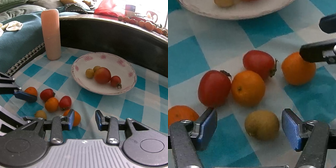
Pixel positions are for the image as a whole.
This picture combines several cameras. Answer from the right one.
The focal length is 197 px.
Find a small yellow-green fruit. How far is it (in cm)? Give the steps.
Location: (262, 124)
Edges: (262, 109), (262, 140)
Size in the image = 140 − 109 = 31 px
Actual size ≈ 2.7 cm
Depth = focal length × actual size / size in the image = 197 × 2.7 / 31 = 17.2 cm
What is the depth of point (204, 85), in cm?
17.5
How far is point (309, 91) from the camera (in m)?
0.193
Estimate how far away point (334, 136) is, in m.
0.092
